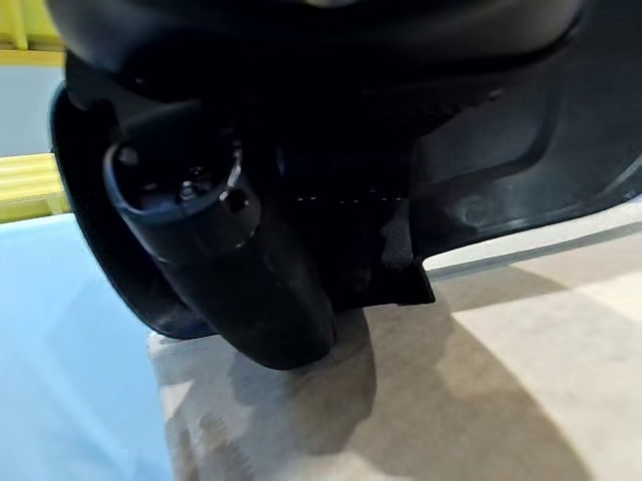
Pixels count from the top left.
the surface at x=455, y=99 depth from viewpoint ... 7 cm
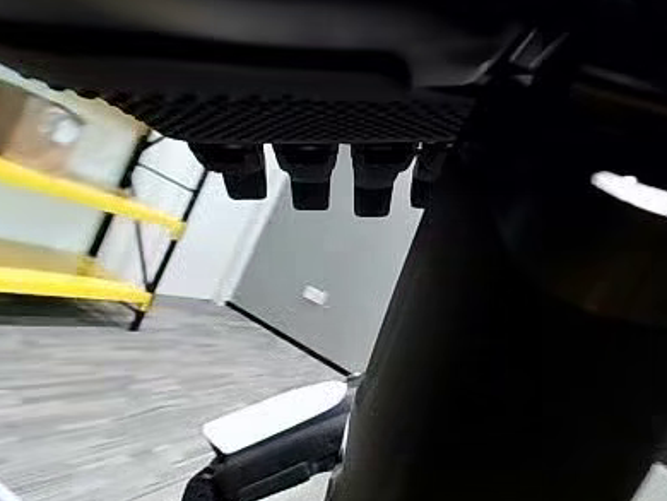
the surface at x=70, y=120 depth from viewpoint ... 189 cm
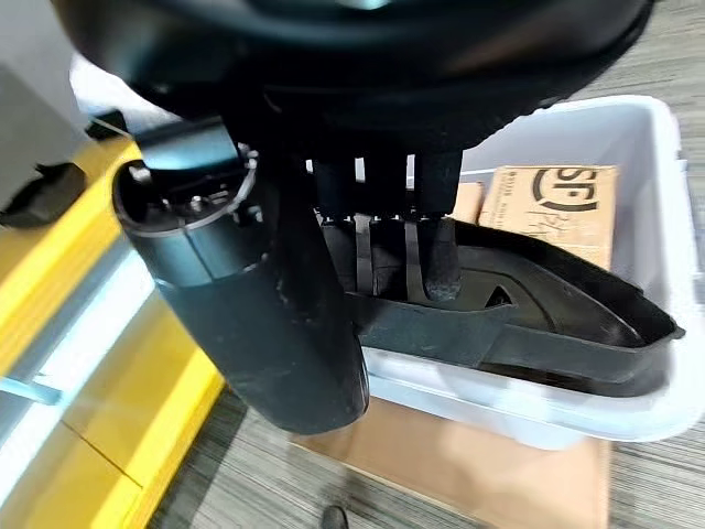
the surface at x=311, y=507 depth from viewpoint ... 73 cm
